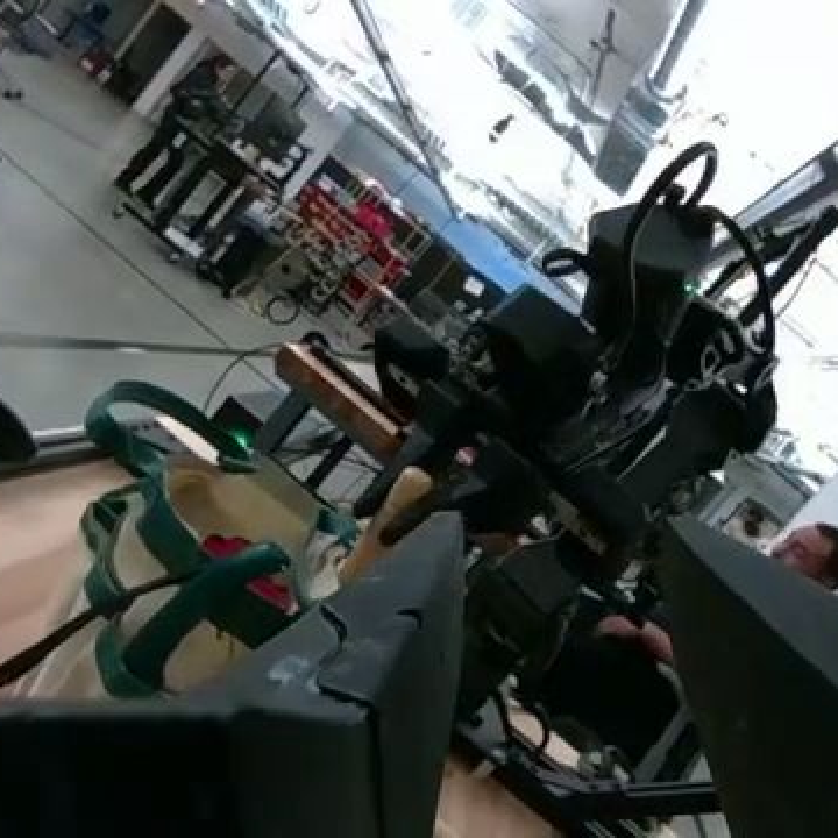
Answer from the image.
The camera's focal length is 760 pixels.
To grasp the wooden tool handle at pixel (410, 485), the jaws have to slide left.
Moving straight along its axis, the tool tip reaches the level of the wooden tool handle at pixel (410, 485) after 25 cm.
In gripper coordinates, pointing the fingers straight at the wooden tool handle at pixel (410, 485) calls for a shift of 5 cm left and 10 cm down.
